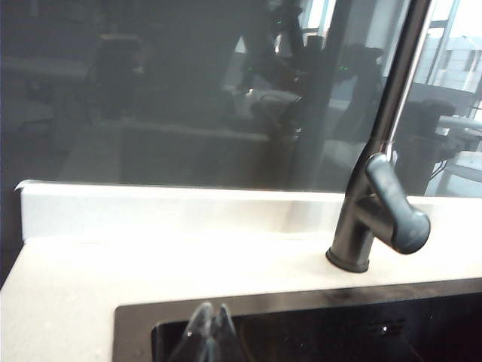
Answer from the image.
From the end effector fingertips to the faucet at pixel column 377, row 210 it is 25.9cm.
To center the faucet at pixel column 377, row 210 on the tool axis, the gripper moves 12.8cm to the right and 9.8cm down.
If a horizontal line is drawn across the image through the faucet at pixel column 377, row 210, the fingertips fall below it.
